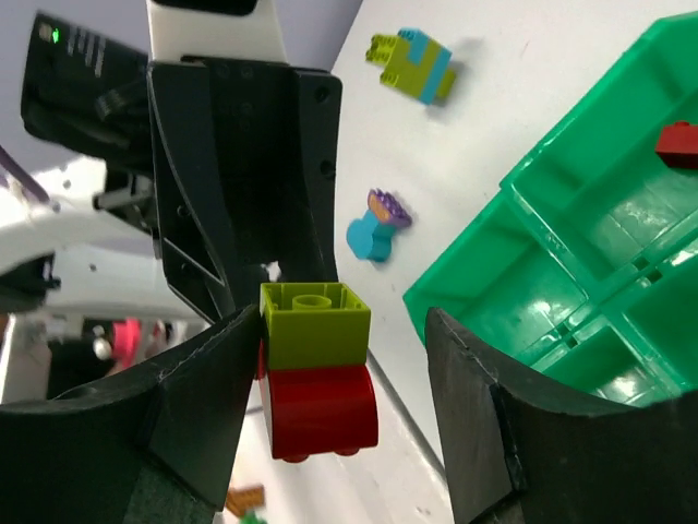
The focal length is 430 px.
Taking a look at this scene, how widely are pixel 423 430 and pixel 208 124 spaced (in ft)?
1.31

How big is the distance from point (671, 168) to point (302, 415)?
330 mm

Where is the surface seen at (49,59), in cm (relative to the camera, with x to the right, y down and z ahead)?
(-15.0, -9.8, 20.6)

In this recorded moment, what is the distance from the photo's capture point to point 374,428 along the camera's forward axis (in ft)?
0.42

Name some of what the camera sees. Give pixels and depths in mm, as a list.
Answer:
- yellow-green brick (314, 324): 130 mm

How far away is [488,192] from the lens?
443mm

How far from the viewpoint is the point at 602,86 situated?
0.933ft

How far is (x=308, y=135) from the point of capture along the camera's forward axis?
0.19 metres

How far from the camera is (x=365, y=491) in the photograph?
0.52 m

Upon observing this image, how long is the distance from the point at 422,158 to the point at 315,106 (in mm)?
360

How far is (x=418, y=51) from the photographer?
1.517 feet

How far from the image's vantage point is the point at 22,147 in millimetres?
609

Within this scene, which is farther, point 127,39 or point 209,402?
point 127,39

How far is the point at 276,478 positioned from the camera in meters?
0.68

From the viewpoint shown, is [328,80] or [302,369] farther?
[328,80]

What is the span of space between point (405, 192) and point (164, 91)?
0.41 m

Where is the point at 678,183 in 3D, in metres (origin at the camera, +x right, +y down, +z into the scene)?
(0.232, -0.055, 0.305)

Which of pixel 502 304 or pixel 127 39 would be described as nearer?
pixel 502 304
